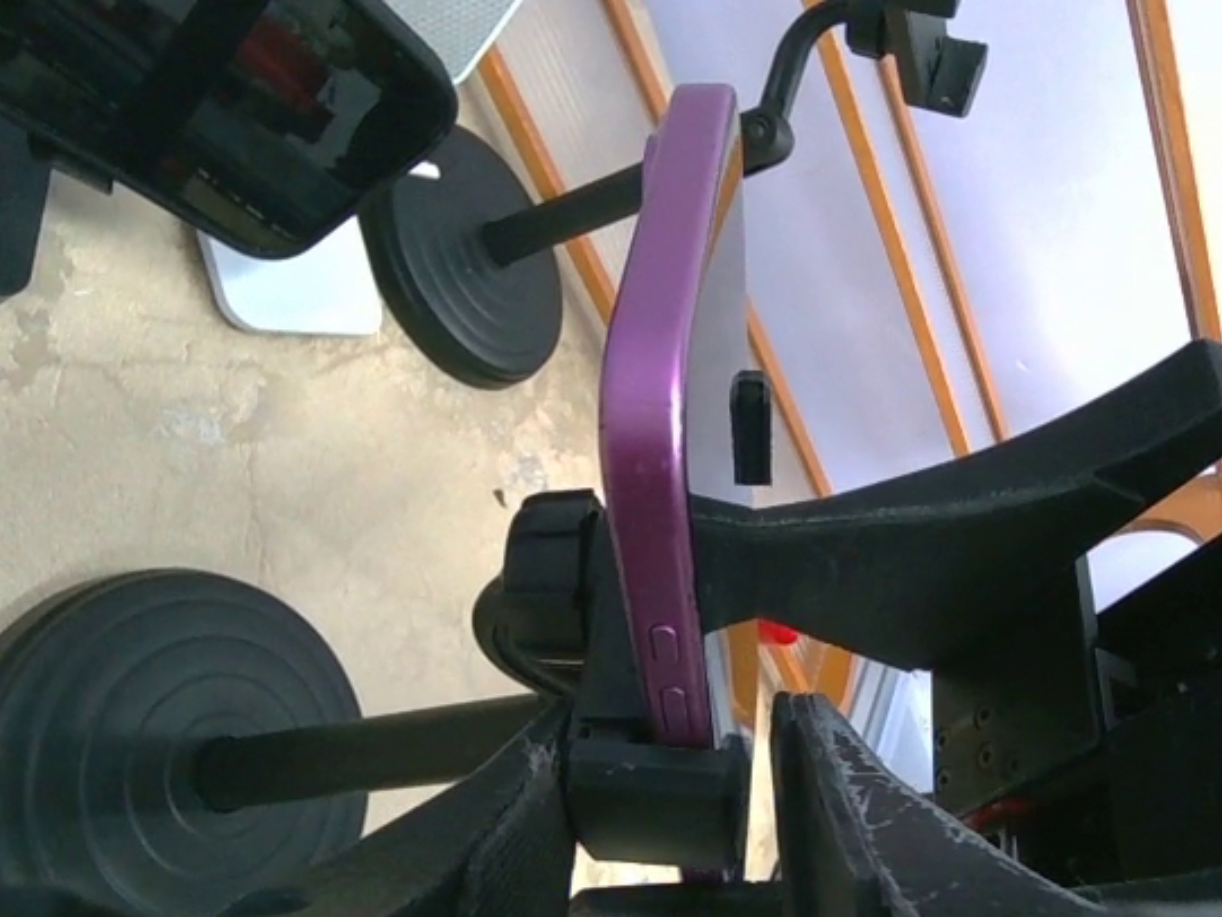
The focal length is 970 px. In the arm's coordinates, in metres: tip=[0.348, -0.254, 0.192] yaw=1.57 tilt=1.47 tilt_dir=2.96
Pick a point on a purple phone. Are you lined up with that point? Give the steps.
Purple phone: at (676, 328)
Where the gripper would land if lowered vertically: (50, 841)
Offset right in the image ≈ -0.069 m, ignoring height (the point only appears right of the landing spot because of the viewpoint)
Offset up in the image ≈ 0.003 m
Image right, in the arm's axes = (cos(yaw), sin(yaw)) = (cos(1.57), sin(1.57)) = (0.001, 1.000)
Image up, in the arm's axes = (-sin(yaw), cos(yaw)) = (-1.000, 0.001)
Move = offset right × image right + offset up × image up = -0.069 × (0.001, 1.000) + 0.003 × (-1.000, 0.001) = (-0.003, -0.069) m
Target = tip + move = (0.348, -0.254) + (-0.003, -0.069) = (0.345, -0.323) m
Distance to move = √((-0.003)² + (-0.069)²) = 0.069 m
Lined up (within 0.02 m)? 0.069 ≥ 0.02, so no
